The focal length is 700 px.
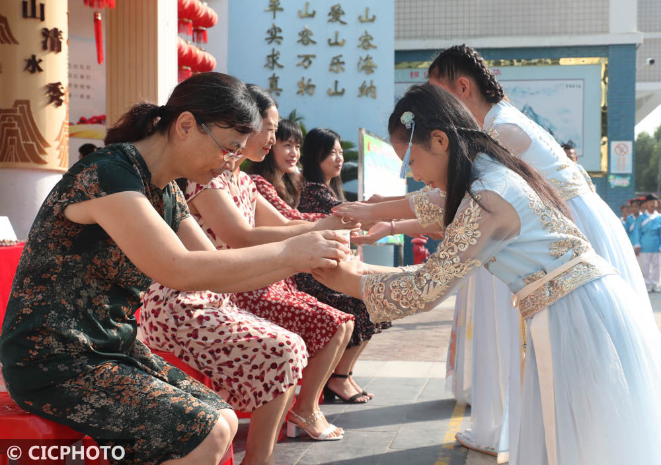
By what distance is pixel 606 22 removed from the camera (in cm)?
1591

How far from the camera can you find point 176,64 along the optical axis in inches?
294

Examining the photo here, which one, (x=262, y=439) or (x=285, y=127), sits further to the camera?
(x=285, y=127)

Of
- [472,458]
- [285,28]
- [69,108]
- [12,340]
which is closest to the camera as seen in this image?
[12,340]

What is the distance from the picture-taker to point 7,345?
5.87 feet

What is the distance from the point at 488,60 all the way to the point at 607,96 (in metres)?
2.79

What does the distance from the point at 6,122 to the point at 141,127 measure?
417cm

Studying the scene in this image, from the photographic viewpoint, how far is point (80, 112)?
28.6ft

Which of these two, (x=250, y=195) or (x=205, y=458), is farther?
(x=250, y=195)

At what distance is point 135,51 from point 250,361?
5253 mm

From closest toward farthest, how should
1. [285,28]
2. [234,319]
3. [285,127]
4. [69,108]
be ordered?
[234,319] → [285,127] → [69,108] → [285,28]

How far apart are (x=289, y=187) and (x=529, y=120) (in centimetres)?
185

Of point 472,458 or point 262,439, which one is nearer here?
point 262,439

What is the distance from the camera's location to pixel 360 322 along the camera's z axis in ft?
14.5

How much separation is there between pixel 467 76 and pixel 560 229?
1127 mm

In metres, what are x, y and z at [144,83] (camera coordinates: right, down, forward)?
(-1.89, -1.51, 7.12)

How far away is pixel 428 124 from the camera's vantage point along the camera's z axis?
7.05 feet

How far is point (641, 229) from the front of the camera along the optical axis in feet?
43.7

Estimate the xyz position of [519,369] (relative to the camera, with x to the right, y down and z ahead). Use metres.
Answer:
(0.73, 0.53, 2.69)

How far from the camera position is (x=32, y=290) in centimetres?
181

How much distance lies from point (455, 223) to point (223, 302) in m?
1.17

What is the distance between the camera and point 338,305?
4387mm

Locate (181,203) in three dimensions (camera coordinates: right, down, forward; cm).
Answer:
(-48, -9, 227)
